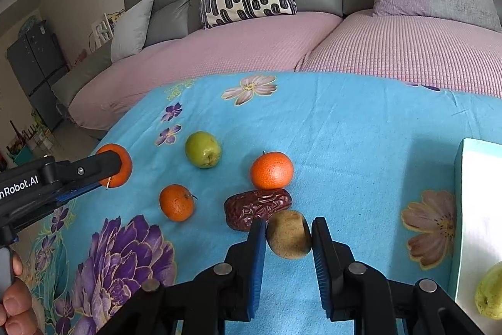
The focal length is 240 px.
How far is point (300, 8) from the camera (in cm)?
73.5
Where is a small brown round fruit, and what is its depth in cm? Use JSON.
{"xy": [289, 234], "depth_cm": 10.9}
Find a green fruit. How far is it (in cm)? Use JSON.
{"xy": [202, 149], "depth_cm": 23.5}
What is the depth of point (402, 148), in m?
0.207
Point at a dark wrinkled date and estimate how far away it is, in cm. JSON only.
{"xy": [257, 209], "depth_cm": 17.8}
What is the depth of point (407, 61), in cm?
32.6
